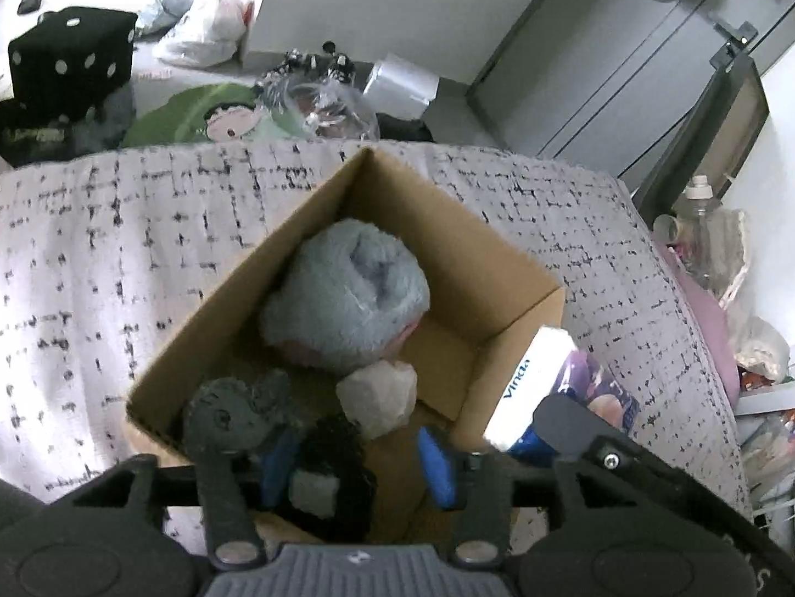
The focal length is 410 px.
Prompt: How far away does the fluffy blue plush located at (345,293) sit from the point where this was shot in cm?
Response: 19.8

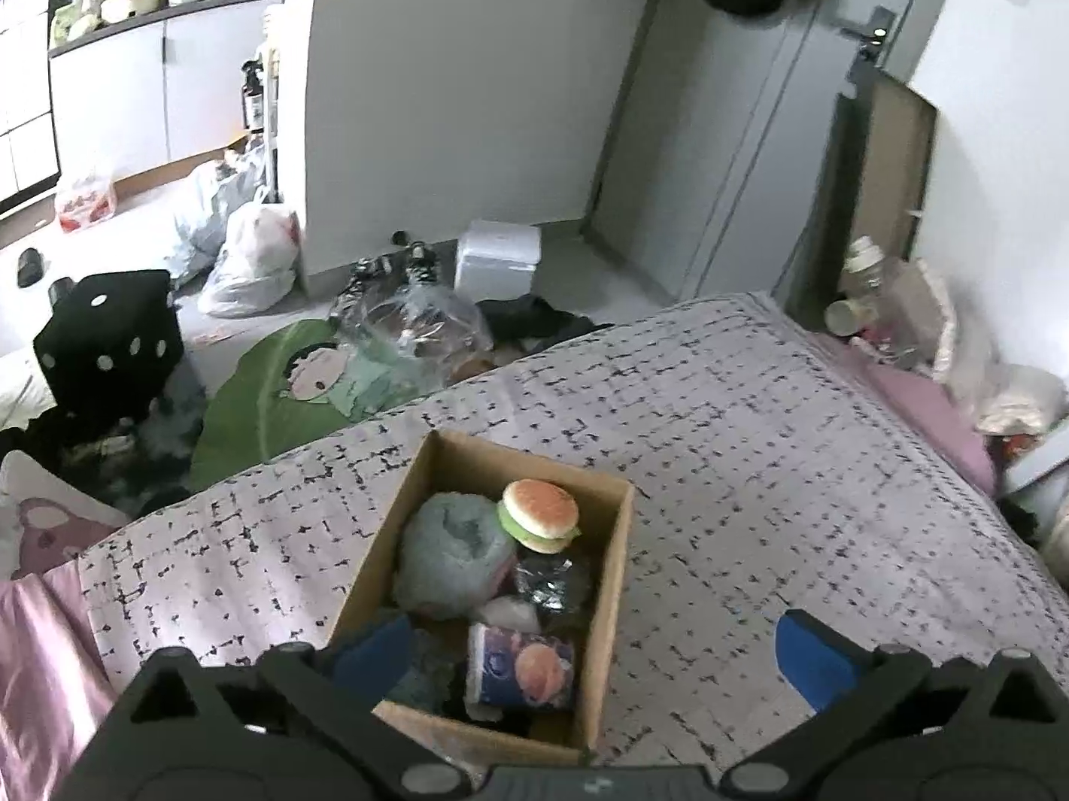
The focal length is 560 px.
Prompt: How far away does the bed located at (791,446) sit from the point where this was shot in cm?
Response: 58.5

